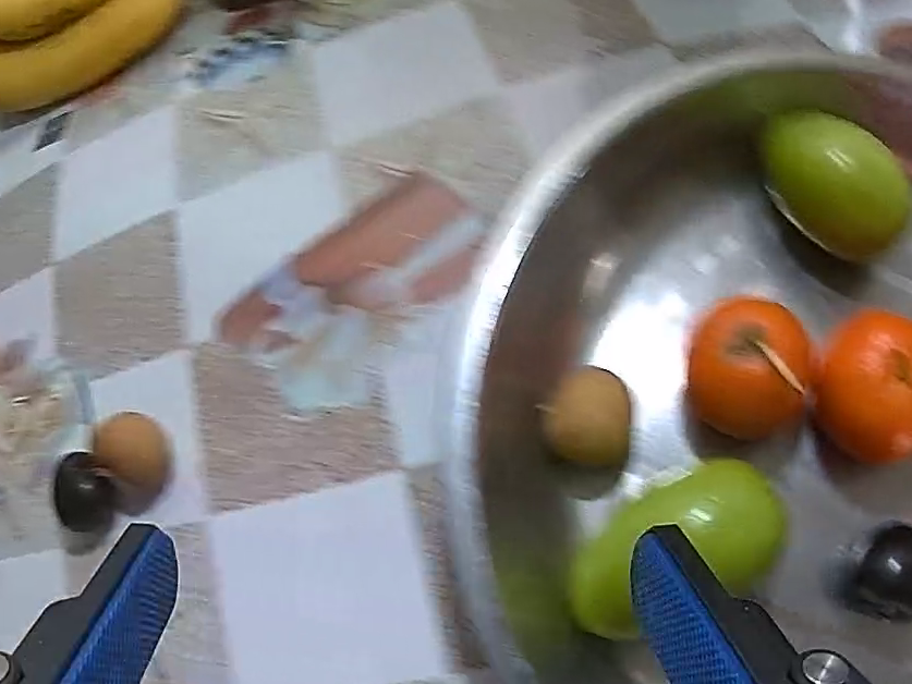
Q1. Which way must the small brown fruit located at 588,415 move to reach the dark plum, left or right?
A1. left

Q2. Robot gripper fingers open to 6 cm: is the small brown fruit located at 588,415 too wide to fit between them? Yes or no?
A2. no

